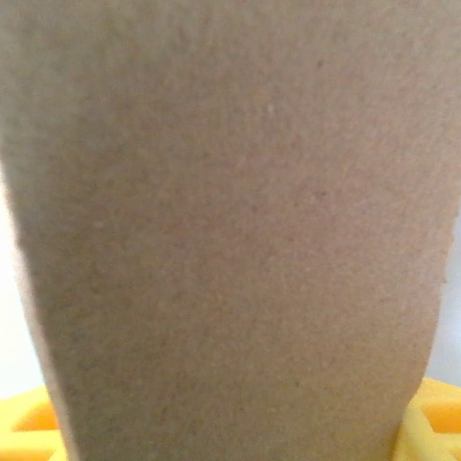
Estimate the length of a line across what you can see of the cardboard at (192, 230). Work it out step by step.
True span ≈ 6.0 cm
Edge pixels: (18, 230), (450, 230)
Span in the image = 450 - 18 = 432 px
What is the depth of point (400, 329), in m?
0.06
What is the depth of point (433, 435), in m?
0.06
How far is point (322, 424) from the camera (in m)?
0.06
